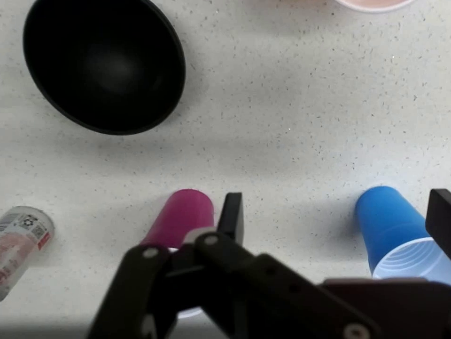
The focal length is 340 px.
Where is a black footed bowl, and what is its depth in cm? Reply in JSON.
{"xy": [108, 65], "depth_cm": 32.0}
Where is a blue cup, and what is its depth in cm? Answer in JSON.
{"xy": [384, 221], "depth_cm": 35.0}
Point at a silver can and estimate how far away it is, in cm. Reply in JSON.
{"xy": [7, 249], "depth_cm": 35.3}
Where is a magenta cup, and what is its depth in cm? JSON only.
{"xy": [185, 212], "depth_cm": 35.7}
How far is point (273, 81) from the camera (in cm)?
34.6
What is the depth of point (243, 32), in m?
0.322
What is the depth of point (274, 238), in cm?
44.7
